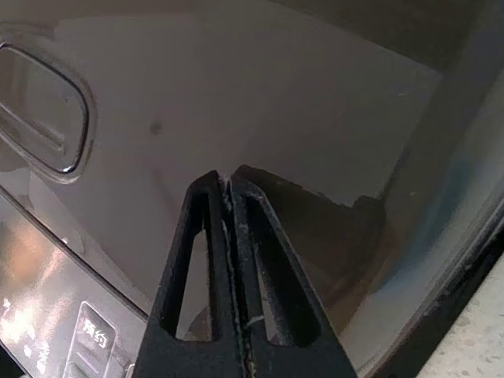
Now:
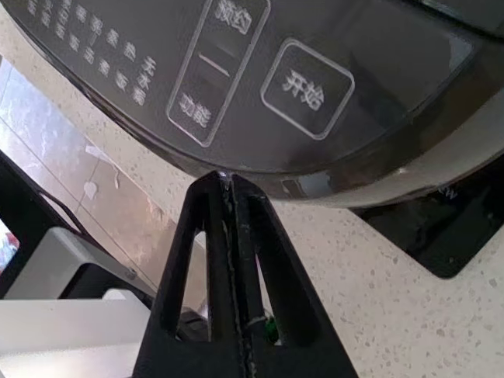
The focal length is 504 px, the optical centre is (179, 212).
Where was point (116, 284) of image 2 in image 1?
out of view
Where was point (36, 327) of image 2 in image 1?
out of view
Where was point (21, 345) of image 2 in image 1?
out of view
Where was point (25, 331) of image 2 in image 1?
out of view
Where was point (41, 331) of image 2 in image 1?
out of view
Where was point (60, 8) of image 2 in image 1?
out of view
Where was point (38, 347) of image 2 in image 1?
out of view
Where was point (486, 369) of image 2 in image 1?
out of view
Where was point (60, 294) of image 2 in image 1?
out of view
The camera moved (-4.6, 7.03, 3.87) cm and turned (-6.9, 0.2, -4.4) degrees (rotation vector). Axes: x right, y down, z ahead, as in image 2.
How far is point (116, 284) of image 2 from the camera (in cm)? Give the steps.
Same point in image 1: out of view, so can't triangulate
Estimated depth ≈ 42.6 cm
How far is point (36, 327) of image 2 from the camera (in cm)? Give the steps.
Same point in image 1: out of view, so can't triangulate
Estimated depth ≈ 27.9 cm
